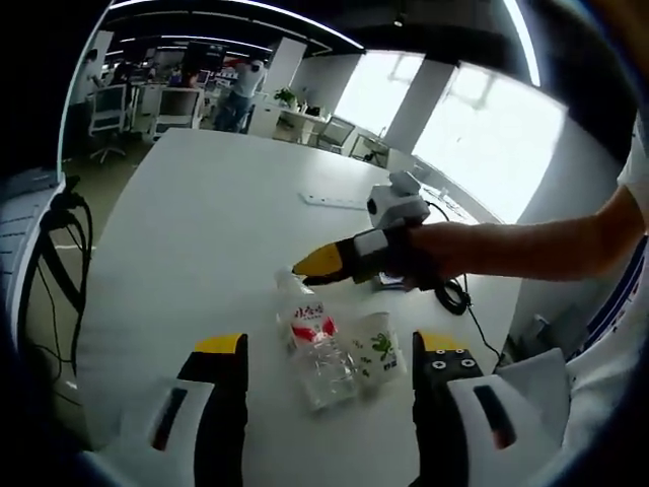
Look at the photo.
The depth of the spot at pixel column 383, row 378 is 19.3 centimeters.
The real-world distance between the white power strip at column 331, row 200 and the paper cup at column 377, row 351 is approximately 46.5 centimeters.
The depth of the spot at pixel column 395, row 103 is 297.3 centimeters.
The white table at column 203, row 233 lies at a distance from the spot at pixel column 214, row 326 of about 16.9 centimeters.
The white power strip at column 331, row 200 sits 60.5 centimeters from the camera.
